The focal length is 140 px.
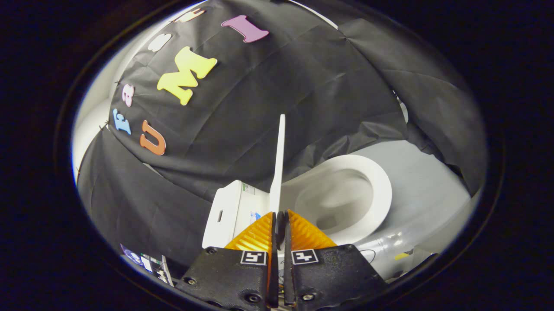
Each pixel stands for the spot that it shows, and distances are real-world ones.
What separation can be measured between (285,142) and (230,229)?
818 mm

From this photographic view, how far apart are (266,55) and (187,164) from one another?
3.857ft

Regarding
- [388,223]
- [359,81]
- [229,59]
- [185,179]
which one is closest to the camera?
[388,223]

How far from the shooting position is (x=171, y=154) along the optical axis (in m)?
0.959

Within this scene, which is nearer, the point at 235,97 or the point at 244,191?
the point at 244,191

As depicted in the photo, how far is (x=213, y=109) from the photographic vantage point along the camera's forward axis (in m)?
0.781

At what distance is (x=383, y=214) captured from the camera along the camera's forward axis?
0.262 meters

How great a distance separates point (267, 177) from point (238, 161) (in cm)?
34.4

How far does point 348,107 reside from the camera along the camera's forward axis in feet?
2.751

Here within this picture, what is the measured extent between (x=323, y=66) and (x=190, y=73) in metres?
0.808

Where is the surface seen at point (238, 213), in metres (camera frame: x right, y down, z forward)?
(-0.153, 0.233, 0.452)

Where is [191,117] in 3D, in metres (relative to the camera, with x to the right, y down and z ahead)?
(-0.622, -0.319, 0.784)

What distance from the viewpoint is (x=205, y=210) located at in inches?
48.73

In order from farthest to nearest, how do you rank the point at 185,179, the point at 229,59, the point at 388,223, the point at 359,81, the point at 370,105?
1. the point at 185,179
2. the point at 370,105
3. the point at 359,81
4. the point at 229,59
5. the point at 388,223

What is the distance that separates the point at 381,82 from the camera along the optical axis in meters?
0.613

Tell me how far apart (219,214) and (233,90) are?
77.0 cm

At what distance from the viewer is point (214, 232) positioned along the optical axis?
40.4cm

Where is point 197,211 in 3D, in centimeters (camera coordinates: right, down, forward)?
(-88.3, 64.6, 116.8)

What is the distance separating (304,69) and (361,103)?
1.560 ft

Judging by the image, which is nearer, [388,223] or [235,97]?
[388,223]

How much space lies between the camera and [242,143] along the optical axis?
3.334ft

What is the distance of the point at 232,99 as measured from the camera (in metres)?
0.761

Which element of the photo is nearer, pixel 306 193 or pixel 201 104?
pixel 306 193
